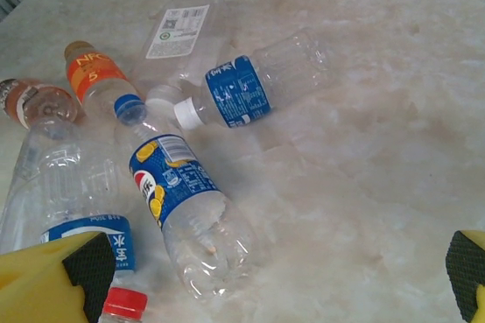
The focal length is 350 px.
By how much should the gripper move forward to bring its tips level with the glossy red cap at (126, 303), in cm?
That'd be 9.5 centimetres.
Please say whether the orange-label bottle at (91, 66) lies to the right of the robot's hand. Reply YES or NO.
NO.
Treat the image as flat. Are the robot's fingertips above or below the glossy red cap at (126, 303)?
The robot's fingertips appear above the glossy red cap at (126, 303) in the image.
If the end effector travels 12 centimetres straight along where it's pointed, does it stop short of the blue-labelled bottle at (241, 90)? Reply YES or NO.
YES.
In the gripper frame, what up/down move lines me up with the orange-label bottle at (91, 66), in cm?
For the arm to point straight at the orange-label bottle at (91, 66), its up/down shift in the tool frame is 4.5 centimetres down.
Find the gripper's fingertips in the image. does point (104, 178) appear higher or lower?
In the image, point (104, 178) appears higher than the gripper's fingertips.
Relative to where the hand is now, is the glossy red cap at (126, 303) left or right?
I'm going with left.
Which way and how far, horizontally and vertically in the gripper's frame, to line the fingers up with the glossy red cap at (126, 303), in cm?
To center the glossy red cap at (126, 303) on the tool axis, the gripper moves 11.1 centimetres to the left and 15.5 centimetres down.
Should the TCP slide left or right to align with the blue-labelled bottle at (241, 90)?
Should be left.
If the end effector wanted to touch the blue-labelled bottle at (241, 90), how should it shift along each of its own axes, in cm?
The gripper should go 3.5 centimetres to the left, 4.4 centimetres down and 23.2 centimetres forward.
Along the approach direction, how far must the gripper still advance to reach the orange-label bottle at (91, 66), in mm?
The orange-label bottle at (91, 66): 310 millimetres.
